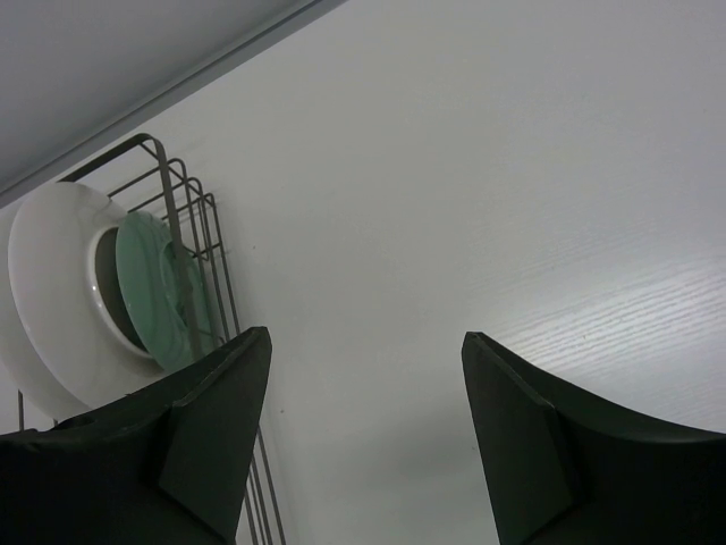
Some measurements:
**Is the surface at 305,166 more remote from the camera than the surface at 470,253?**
yep

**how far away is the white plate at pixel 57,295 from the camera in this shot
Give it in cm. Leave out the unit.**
29.6

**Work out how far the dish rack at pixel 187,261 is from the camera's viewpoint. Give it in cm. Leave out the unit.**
41.4

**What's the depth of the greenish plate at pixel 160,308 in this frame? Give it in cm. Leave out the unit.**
34.7

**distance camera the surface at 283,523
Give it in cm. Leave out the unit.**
38.7

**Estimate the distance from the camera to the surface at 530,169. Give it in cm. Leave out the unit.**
37.8

